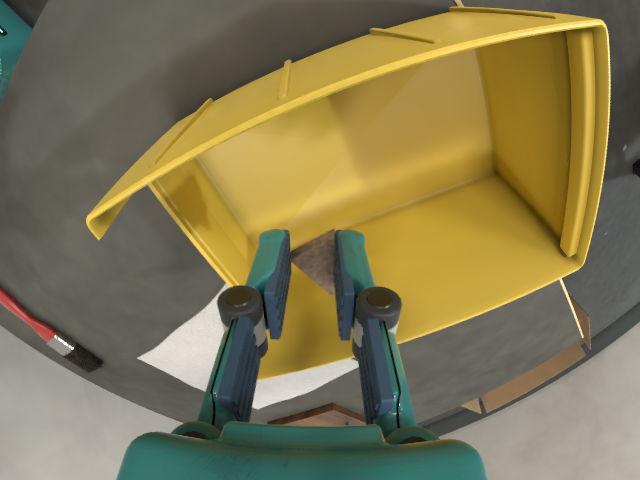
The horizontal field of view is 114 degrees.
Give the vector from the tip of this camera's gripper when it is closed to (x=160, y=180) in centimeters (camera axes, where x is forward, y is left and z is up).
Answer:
(3.5, 9.0, 4.8)

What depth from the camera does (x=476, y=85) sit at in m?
0.201

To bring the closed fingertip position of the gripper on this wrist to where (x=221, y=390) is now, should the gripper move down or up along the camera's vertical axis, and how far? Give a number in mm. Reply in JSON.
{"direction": "down", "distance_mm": 24}

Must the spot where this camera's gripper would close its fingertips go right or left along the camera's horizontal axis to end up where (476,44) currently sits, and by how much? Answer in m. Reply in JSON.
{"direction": "right", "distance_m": 0.054}

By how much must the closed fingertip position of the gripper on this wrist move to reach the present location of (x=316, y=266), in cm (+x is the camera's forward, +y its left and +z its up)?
(0.8, -0.2, 0.1)

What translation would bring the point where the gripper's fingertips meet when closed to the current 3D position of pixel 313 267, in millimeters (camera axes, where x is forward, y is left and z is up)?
(8, -1, 1)

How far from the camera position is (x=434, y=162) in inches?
9.51

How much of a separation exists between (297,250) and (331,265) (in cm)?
1.7

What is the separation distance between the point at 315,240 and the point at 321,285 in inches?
0.87

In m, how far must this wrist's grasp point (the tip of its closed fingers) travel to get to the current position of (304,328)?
0.093

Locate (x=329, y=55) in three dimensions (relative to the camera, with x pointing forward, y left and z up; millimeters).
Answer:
(151, -5, 98)

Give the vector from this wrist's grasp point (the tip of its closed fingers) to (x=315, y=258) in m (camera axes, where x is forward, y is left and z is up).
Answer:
(0.005, -0.002, 0.005)

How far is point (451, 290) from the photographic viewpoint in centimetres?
19.0

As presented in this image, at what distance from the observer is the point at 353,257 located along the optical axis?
12.2 cm

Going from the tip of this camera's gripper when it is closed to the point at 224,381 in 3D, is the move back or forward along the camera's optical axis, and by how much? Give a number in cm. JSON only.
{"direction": "back", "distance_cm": 6.1}

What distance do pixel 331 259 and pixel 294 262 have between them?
17 mm

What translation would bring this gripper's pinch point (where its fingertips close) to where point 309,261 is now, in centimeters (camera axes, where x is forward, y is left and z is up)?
(0.6, 0.1, 0.4)

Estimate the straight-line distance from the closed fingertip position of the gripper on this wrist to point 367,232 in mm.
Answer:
132

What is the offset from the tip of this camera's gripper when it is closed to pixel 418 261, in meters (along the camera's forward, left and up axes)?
(0.082, -0.073, -0.002)

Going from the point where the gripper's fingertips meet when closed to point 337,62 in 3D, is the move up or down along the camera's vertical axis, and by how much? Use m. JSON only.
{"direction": "up", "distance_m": 0.089}
